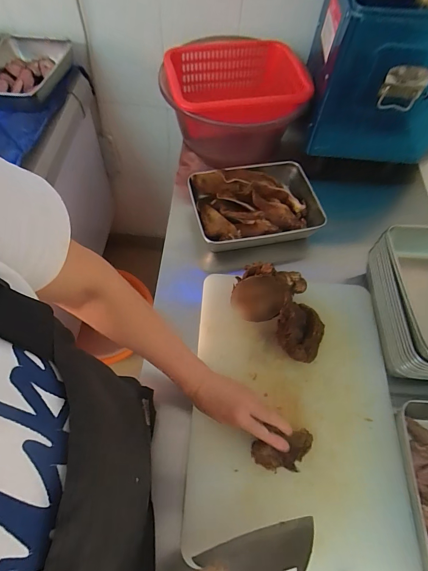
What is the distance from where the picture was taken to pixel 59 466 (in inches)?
5.83

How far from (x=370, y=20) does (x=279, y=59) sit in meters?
0.31

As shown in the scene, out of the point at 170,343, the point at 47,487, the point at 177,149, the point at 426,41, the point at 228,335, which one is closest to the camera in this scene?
the point at 47,487

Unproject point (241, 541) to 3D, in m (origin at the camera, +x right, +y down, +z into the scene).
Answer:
(0.035, 0.336, 0.399)

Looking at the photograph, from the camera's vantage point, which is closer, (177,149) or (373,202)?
(373,202)

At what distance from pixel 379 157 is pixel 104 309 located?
751mm

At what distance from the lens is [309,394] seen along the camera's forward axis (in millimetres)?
518

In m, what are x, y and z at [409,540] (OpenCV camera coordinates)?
(0.262, 0.345, 0.417)

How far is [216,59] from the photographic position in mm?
836

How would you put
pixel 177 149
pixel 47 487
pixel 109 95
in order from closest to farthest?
1. pixel 47 487
2. pixel 109 95
3. pixel 177 149

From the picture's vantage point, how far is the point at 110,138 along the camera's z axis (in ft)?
3.82

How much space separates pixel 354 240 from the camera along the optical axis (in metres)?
0.97

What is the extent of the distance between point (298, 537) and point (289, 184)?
678 millimetres

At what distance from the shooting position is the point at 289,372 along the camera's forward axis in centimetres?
53.8

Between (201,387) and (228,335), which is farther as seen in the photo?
(228,335)

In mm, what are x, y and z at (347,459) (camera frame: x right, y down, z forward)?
(196, 260, 466)

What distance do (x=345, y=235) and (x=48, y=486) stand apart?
97.0 cm

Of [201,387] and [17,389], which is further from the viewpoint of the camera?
[201,387]

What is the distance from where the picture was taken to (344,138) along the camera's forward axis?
77.1 cm

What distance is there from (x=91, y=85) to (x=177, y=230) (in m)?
0.59

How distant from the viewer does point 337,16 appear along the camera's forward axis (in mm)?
676

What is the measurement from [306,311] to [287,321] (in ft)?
0.16

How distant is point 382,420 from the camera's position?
0.51 m
